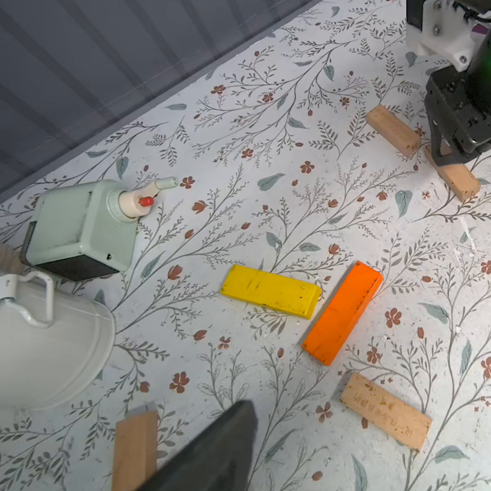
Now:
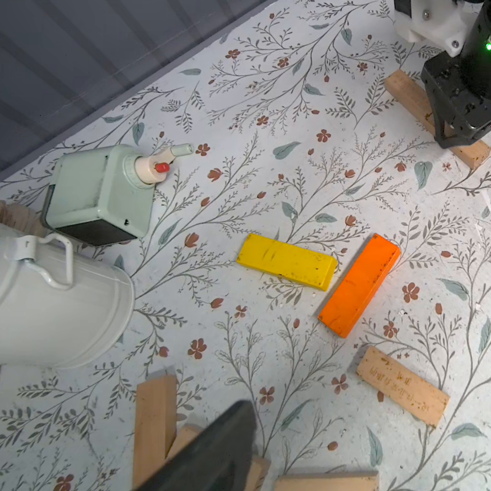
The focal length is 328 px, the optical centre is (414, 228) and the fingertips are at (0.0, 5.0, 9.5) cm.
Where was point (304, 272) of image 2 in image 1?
[288, 301]
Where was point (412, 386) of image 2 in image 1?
[395, 410]
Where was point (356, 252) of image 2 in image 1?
[339, 279]
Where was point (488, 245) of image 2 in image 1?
[467, 269]
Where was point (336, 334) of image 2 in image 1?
[320, 362]
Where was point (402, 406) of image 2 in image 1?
[386, 432]
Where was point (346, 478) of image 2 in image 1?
out of view
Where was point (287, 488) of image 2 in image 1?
out of view
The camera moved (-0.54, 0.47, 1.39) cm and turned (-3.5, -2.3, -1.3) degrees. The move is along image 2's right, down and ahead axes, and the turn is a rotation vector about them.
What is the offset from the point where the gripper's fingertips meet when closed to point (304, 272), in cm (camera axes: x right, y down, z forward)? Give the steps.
In image 1: (288, 301)
Lens distortion: small
Corrected for the turn = (288, 301) rotated by (3.5, 2.3, 1.3) degrees = (303, 277)
Parallax in y = 277 − 272 = 5 px, too small to triangulate
Estimated depth ≈ 29.6 cm
Right of the camera ≈ -9.9 cm
Down from the camera ≈ 3.7 cm
Offset = (right, down, depth) − fingertips = (-9.9, 3.7, 29.6) − (0.0, 5.0, 9.5) = (-9.9, -1.3, 20.1) cm
Would closing now pinch that exact spot? no
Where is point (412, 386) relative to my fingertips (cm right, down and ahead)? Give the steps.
In image 1: (395, 410)
Lens distortion: small
Corrected for the turn = (395, 410) rotated by (3.5, 2.3, 1.3) degrees = (405, 384)
Parallax in x = 405 − 412 = -7 px, too small to triangulate
Estimated depth ≈ 25.5 cm
Right of the camera ≈ -0.1 cm
Down from the camera ≈ 11.5 cm
Offset = (right, down, depth) − fingertips = (-0.1, 11.5, 25.5) − (0.0, 5.0, 9.5) = (-0.1, 6.5, 16.0) cm
Would closing now pinch that exact spot? no
